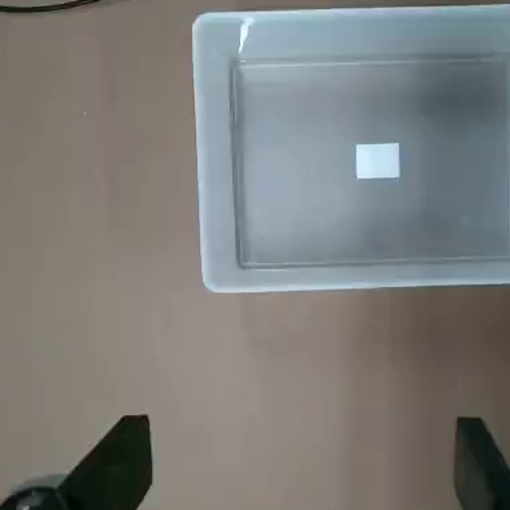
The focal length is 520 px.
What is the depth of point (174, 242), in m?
0.555
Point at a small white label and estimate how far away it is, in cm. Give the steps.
Pixel: (377, 159)
Endpoints: (357, 160), (398, 160)
Size in the image = 398 - 357 = 41 px
True size ≈ 4.4 cm
Depth = focal length * true size / size in the image = 520 * 4.4 / 41 = 55.8 cm
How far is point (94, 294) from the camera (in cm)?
55.8
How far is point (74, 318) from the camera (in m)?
0.559
